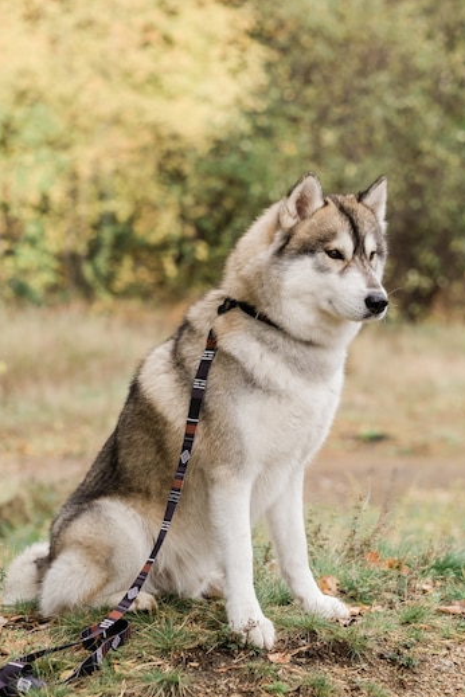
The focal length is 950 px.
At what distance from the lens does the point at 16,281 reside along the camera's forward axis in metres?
18.6

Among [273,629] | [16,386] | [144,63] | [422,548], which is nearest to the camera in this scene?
[273,629]

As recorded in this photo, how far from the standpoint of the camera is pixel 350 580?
4.51 meters

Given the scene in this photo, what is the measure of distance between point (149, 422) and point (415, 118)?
47.3 ft

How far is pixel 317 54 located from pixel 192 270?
570 centimetres

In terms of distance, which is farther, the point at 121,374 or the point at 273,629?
the point at 121,374

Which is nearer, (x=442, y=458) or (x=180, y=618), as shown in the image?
(x=180, y=618)

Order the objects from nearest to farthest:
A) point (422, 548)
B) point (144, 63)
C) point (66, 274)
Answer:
point (422, 548), point (144, 63), point (66, 274)

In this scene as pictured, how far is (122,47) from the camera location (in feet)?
56.2

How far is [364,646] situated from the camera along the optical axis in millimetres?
3785

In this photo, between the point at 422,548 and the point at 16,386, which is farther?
the point at 16,386

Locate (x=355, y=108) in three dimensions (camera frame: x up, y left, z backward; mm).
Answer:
(4386, -2242, -17266)

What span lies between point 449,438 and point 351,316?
7560 millimetres

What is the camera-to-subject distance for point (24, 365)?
1336 centimetres

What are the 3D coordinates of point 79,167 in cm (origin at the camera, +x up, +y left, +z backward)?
(335, 281, -1757)

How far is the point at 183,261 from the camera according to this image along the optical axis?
2108cm

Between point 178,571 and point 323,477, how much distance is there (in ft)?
18.1

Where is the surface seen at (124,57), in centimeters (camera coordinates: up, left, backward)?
(528, 196, -1721)

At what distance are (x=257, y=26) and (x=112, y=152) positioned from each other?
4069 millimetres

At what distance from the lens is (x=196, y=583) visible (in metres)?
4.17

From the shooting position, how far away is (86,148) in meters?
17.5

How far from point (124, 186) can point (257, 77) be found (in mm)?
3407

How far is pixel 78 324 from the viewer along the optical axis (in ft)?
50.5
